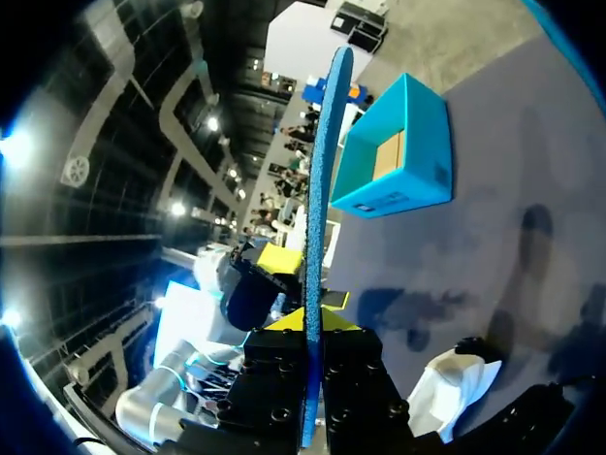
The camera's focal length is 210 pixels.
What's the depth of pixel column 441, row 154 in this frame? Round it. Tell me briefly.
The distance between the lens and pixel column 441, row 154 is 0.3 m.
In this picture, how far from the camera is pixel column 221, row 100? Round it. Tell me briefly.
Pixel column 221, row 100 sits 5.8 m from the camera.
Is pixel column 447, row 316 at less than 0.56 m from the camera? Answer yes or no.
yes
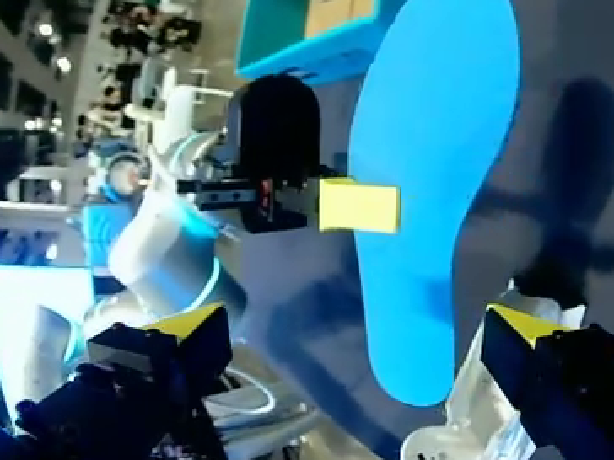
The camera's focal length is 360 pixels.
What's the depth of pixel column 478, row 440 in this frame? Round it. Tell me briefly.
The distance between the lens and pixel column 478, row 440 is 0.3 m.
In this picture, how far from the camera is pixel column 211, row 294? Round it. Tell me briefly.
Pixel column 211, row 294 sits 0.4 m from the camera.
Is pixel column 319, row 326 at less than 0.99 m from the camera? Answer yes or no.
yes
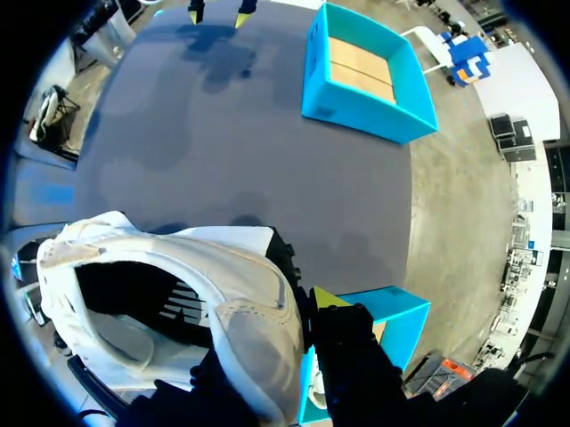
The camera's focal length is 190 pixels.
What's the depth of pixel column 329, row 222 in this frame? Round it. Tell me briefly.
The distance between the lens and pixel column 329, row 222 is 0.4 m.
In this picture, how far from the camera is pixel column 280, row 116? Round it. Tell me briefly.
Pixel column 280, row 116 sits 0.4 m from the camera.
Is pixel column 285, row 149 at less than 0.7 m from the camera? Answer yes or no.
yes
